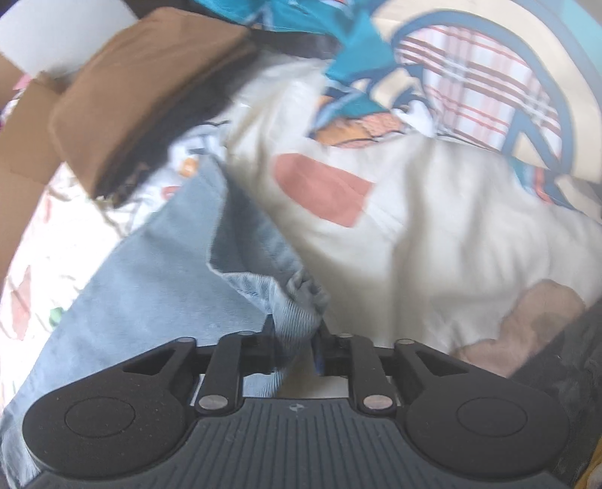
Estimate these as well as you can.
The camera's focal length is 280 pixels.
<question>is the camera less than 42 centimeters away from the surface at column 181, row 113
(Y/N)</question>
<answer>Y</answer>
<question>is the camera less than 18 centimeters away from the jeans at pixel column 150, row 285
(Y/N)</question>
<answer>N</answer>
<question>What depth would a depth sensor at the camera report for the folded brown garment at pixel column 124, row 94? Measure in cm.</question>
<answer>about 24.7 centimeters</answer>
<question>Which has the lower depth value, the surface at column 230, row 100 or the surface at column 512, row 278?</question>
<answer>the surface at column 512, row 278</answer>
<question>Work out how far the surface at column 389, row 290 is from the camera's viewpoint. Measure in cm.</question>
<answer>about 16.9 centimeters</answer>
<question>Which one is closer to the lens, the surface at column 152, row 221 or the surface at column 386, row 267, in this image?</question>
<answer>the surface at column 386, row 267</answer>
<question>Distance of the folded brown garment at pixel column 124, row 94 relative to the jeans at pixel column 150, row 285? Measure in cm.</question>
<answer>about 23.7 centimeters</answer>
